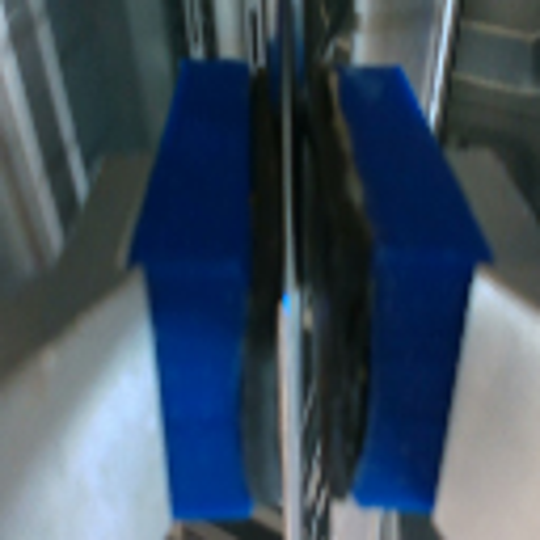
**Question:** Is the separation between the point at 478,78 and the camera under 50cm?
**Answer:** yes

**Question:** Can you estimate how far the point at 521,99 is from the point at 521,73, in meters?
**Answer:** roughly 0.010m

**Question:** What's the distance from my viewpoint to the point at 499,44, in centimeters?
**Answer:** roughly 29.0cm

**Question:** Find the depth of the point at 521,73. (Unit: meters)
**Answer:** roughly 0.289m

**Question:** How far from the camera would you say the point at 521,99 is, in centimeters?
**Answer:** roughly 29.2cm

